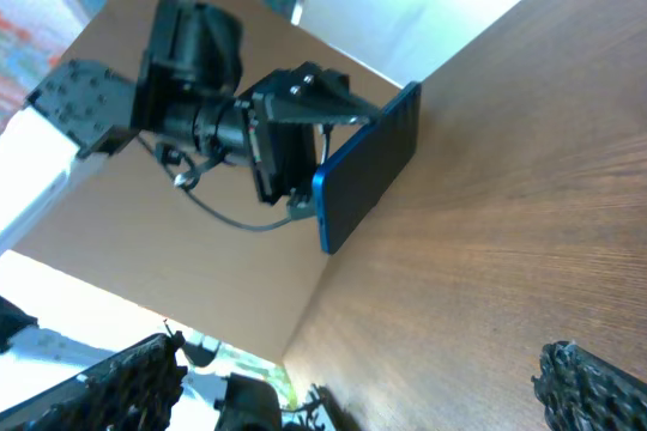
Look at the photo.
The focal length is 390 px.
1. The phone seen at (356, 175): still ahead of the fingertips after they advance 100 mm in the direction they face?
Yes.
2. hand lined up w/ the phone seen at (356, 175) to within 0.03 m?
Yes.
